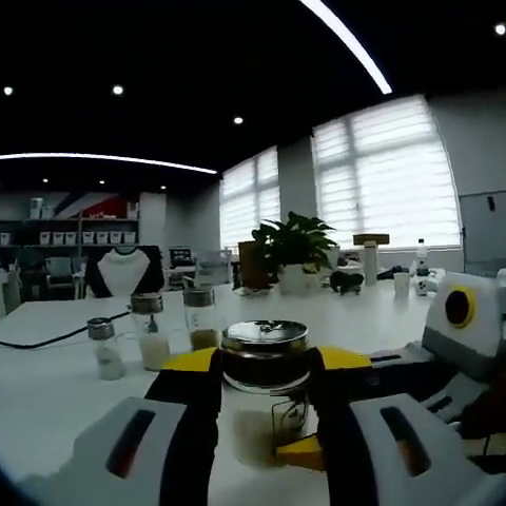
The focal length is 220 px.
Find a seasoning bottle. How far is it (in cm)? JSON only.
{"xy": [199, 297], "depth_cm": 34.3}
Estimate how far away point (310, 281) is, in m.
0.939
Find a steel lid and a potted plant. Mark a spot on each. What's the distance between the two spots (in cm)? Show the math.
Steel lid: pixel (263, 339), depth ≈ 9.1 cm
Potted plant: pixel (295, 247), depth ≈ 96.7 cm
Gap across the image ≈ 13.5 cm
Depth gap = 96.7 - 9.1 = 87.6 cm
Total distance = √(gap across the image² + depth gap²) = √(13.5² + 87.6²) = 88.6 cm
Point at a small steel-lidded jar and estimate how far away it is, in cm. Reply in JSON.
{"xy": [265, 361], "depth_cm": 8.6}
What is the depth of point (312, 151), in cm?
280.1
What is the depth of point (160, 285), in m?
1.056
